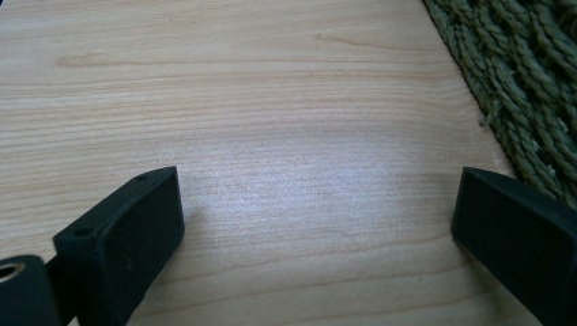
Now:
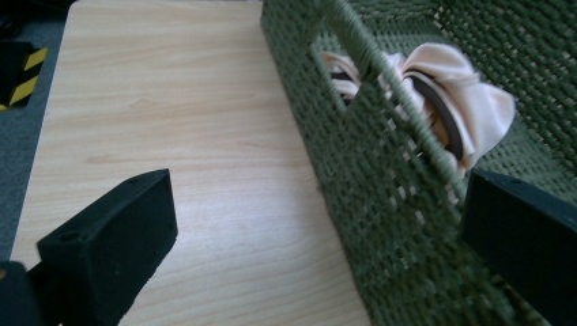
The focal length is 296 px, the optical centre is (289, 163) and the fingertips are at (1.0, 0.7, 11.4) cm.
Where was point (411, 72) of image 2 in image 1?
out of view
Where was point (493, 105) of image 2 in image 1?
out of view
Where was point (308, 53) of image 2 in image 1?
out of view
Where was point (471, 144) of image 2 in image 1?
out of view
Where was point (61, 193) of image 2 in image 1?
[5, 114]
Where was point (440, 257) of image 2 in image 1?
out of view
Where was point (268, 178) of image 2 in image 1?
[377, 100]
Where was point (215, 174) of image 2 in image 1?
[274, 89]
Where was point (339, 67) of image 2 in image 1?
out of view
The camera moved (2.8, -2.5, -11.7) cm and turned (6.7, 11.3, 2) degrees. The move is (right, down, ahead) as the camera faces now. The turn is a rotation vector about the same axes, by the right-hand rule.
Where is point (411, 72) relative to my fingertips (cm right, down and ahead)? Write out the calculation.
In image 1: out of view, so can't triangulate
Depth by eye ≈ 23.0 cm
Right of the camera = (x − centre x) × depth / focal length = (411 − 289) × 23.0 / 296 = 9.5 cm
Down from the camera = (y − centre y) × depth / focal length = (72 − 163) × 23.0 / 296 = -7.1 cm
From the fingertips = (right, down, depth) − fingertips = (9.5, -7.1, 23.0) − (1.0, 0.7, 11.4) = (8.5, -7.8, 11.6) cm
Would the fingertips close on that exact spot? no
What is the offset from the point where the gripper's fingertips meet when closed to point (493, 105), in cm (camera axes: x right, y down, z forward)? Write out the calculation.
In image 1: out of view, so can't triangulate
Depth by eye ≈ 23.5 cm
Right of the camera ≈ 16.4 cm
Down from the camera ≈ -4.7 cm
From the fingertips = (right, down, depth) − fingertips = (16.4, -4.7, 23.5) − (1.0, 0.7, 11.4) = (15.4, -5.4, 12.1) cm
Would the fingertips close on that exact spot? no
